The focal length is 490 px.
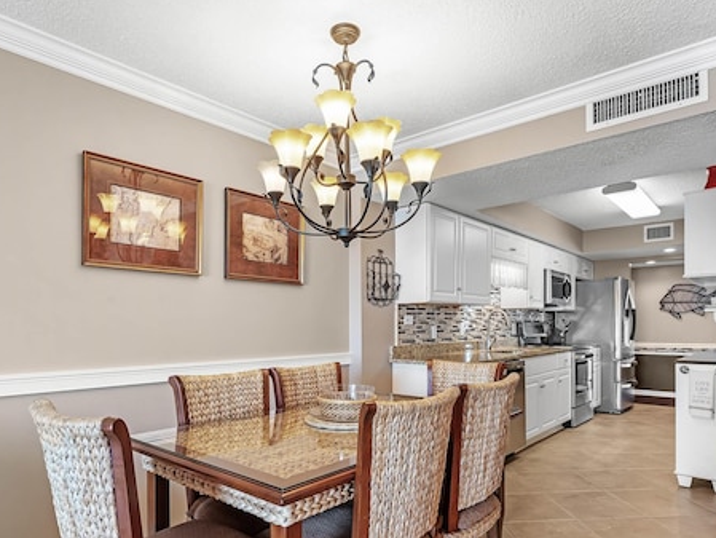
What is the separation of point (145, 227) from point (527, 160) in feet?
7.24

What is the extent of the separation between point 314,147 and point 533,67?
1212mm

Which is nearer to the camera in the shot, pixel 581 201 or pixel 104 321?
pixel 104 321

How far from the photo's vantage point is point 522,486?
340cm

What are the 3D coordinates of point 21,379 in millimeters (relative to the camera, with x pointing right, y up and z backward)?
(-1453, -477, -2049)

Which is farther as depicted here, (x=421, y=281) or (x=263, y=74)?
(x=421, y=281)

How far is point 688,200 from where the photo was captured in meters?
3.22

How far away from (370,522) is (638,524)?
2.30m

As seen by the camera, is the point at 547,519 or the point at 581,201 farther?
the point at 581,201

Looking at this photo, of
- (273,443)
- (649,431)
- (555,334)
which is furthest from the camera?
(555,334)

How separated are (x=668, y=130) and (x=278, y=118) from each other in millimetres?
2146

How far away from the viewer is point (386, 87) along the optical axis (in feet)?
8.77

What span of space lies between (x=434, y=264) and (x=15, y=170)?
2.87 metres

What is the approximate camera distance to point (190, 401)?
1.97 metres

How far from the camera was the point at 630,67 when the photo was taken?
249 cm

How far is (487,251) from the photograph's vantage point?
4.82 metres

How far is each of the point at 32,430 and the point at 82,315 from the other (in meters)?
0.54

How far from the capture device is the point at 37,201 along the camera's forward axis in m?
2.18

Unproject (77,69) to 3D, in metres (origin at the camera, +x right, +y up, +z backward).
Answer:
(-1.33, 0.94, -2.34)

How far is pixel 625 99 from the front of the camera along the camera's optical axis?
8.37 feet

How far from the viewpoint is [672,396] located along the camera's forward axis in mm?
7133

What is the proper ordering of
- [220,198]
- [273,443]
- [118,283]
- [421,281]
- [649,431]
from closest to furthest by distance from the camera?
[273,443] → [118,283] → [220,198] → [421,281] → [649,431]

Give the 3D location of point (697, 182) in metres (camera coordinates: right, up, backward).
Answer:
(3.16, 0.79, -4.63)
